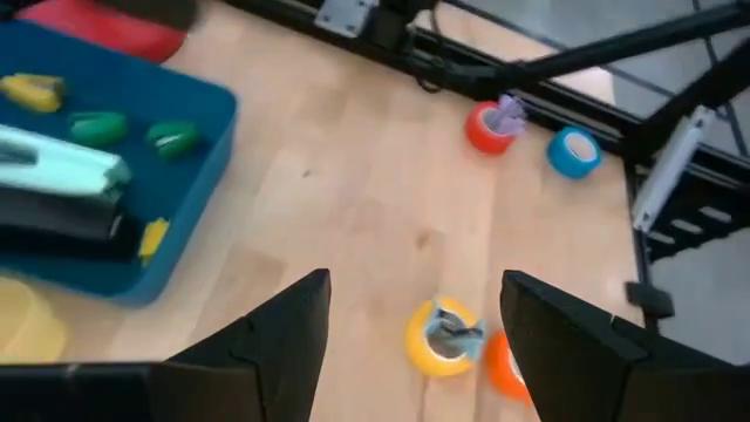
fingertip plane to the stapler @ (50, 165)	7 inches
L/R offset to the stapler @ (50, 165)	10 inches left
